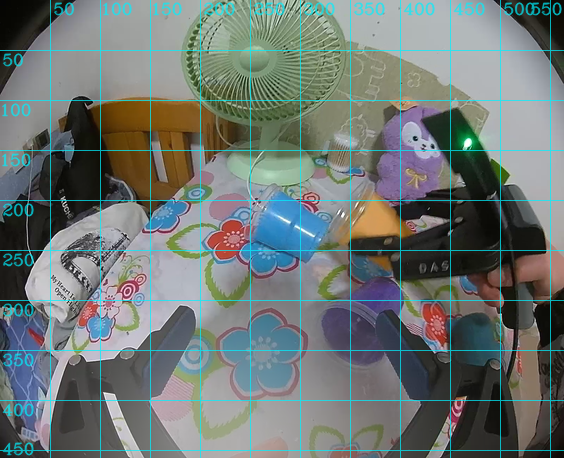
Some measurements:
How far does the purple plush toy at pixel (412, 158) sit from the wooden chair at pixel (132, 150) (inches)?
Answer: Close to 31.0 inches.
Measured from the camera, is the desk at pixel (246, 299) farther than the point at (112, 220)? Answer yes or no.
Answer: no
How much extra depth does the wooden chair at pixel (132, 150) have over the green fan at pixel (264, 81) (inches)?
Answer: Looks like 13.2 inches.
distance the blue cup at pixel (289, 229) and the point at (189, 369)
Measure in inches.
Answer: Looks like 7.0 inches.
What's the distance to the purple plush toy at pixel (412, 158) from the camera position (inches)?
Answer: About 12.8 inches.
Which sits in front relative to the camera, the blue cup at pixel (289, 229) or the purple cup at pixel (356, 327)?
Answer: Looks like the purple cup.
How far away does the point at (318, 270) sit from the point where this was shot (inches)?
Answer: 10.4 inches, roughly.
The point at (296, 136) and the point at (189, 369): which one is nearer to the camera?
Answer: That's the point at (189, 369).
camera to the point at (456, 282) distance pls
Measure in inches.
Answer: Roughly 10.9 inches from the viewpoint.
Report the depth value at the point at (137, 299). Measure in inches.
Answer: Looks like 7.9 inches.
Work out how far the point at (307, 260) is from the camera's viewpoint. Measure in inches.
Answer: I'd estimate 10.0 inches.
